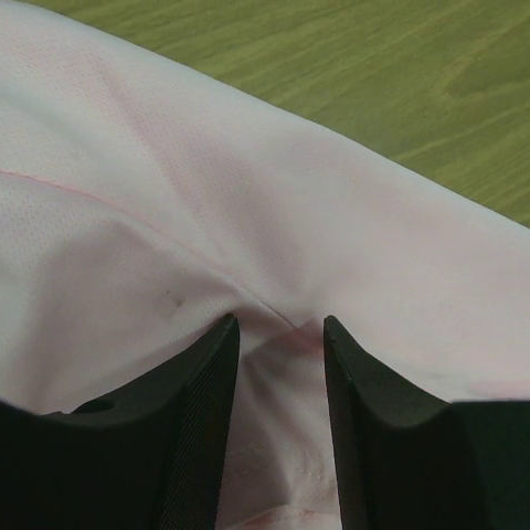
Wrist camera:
How far ahead of your fingertips is the fabric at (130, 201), counting only the way the gripper faces?

0.9 inches

Which direction and how far sideways to align the fingertips with the fabric?
A) right by 1.8 inches B) left by 1.8 inches

B

